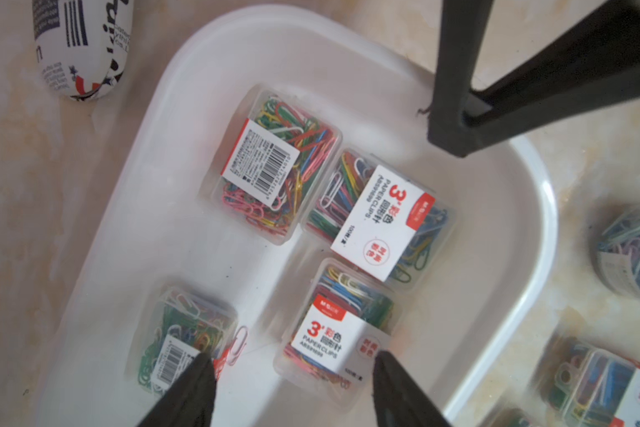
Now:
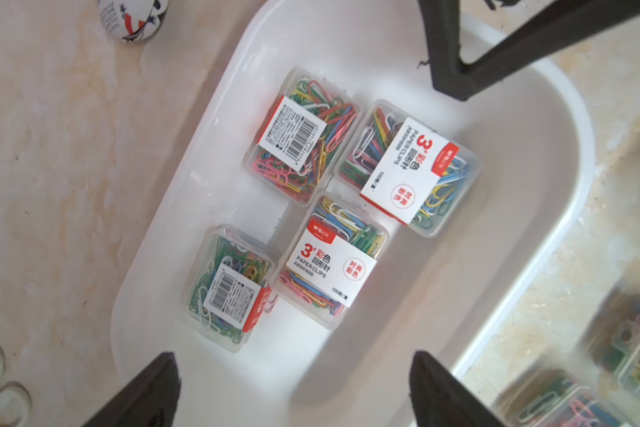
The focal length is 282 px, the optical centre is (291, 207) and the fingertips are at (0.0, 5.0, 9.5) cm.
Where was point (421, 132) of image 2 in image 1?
[393, 181]
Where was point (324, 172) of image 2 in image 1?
[299, 207]
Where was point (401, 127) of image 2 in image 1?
[372, 176]
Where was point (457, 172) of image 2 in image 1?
[435, 220]
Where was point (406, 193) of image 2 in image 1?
[380, 248]
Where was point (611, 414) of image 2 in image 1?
out of view
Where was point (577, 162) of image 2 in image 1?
[539, 233]
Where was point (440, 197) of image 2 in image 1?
[416, 248]
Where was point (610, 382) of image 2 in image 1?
[554, 415]
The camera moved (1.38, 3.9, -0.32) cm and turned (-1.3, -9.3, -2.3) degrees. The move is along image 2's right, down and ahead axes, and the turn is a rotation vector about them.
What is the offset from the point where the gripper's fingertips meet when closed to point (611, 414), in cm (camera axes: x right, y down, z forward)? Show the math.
Same point in image 1: out of view, so can't triangulate
Depth by eye: about 15.4 cm
Right of the camera: about 17.6 cm
Down from the camera: about 10.7 cm
From the fingertips = (right, down, depth) - fingertips = (17.6, 10.7, 15.4) - (0.0, 5.0, 9.5) = (17.6, 5.7, 5.9) cm
Between the fingers? no
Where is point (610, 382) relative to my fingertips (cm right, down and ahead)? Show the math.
Same point in image 1: (554, 415)
Lens distortion: small
Corrected for the turn = (554, 415) rotated by (1.3, 9.3, 2.3) degrees = (638, 456)
Parallax in y = 456 - 382 = 74 px
Pixels from centre = 456 - 207 = 249 px
Depth = (focal length * move down - pixels from centre * move ahead) / parallax = (282 * 3.9 - 249 * (-0.32)) / 74 = (1099.8 - (-79.68)) / 74 = 1179.48 / 74 = 15.9 cm
Right of the camera: about 18.1 cm
Down from the camera: about 9.3 cm
From the fingertips = (right, down, depth) - fingertips = (18.1, 9.3, 15.9) - (0.0, 5.0, 9.5) = (18.1, 4.3, 6.4) cm
Between the fingers? no
